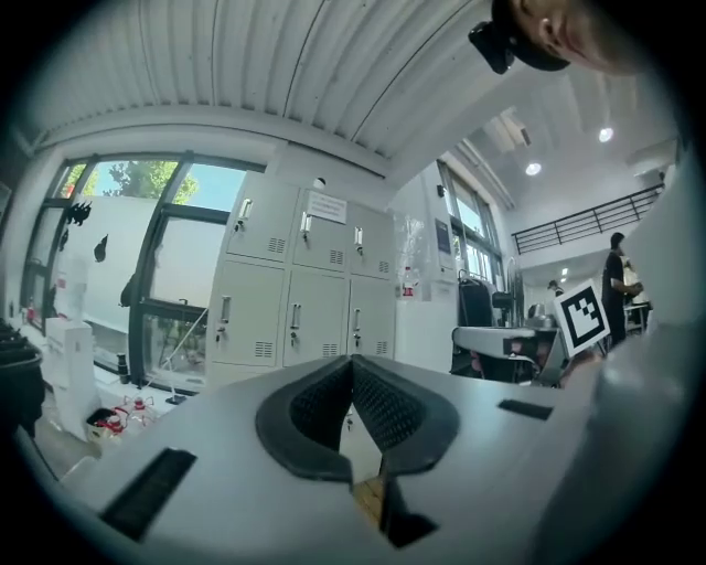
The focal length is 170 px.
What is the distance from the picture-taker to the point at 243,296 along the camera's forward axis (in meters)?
0.612

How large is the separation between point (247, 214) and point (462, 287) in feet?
8.048

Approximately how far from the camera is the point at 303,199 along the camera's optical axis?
0.796 metres

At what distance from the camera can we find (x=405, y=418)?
0.202ft

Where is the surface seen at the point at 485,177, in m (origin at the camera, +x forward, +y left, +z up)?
(3.695, -4.004, 3.015)

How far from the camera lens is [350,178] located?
1518 millimetres

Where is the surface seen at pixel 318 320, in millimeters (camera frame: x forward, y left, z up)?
(734, 148, -191)

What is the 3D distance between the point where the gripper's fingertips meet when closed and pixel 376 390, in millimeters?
29

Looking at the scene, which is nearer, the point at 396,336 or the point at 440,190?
the point at 396,336

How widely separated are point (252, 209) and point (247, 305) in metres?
0.435

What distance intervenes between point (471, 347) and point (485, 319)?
232.1cm

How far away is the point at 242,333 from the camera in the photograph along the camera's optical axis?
58.4cm

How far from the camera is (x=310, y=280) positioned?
2.461 ft

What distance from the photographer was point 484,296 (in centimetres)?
188.2

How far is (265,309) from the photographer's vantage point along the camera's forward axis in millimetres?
643

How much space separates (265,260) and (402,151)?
176.0cm

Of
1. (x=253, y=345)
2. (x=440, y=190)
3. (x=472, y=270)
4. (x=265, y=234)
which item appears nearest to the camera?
(x=253, y=345)

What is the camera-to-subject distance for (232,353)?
1.807 ft

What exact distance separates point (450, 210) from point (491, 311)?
207.3 centimetres

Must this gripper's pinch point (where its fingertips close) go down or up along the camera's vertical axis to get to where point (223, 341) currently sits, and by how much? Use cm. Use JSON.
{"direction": "down", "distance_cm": 19.7}

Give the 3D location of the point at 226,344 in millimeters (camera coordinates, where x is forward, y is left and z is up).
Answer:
(548, 493, -264)

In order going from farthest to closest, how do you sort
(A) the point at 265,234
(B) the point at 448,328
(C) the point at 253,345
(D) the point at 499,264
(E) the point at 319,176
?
(D) the point at 499,264 > (E) the point at 319,176 > (B) the point at 448,328 > (A) the point at 265,234 > (C) the point at 253,345

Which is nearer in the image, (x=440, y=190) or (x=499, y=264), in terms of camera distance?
(x=440, y=190)

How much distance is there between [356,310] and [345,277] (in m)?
0.176

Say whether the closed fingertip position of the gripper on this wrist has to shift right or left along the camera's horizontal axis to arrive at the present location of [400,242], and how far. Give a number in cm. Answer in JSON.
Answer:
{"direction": "right", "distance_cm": 34.6}

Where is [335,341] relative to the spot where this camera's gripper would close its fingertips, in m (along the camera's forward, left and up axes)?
(0.642, 0.079, -0.243)
